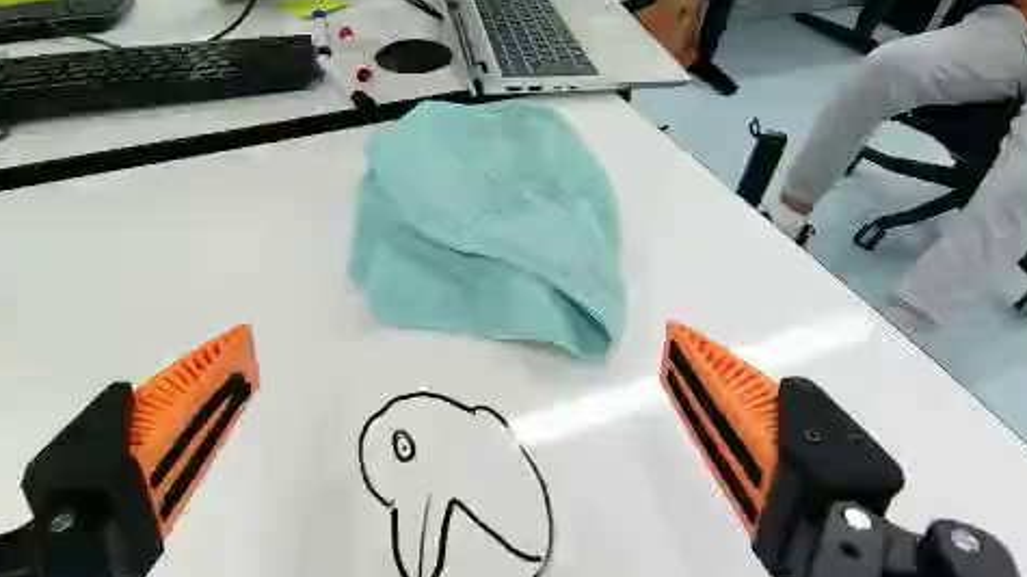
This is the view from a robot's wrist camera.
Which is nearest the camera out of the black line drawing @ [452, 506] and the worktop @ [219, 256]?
The black line drawing, by the look of it.

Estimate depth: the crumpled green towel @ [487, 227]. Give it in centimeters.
34.7 cm or so.

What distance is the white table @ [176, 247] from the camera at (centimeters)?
I'd estimate 38.0 cm.

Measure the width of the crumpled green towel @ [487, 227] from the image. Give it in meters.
Probably around 0.193 m.

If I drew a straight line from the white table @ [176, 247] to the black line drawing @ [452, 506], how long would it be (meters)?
That's roughly 0.270 m.

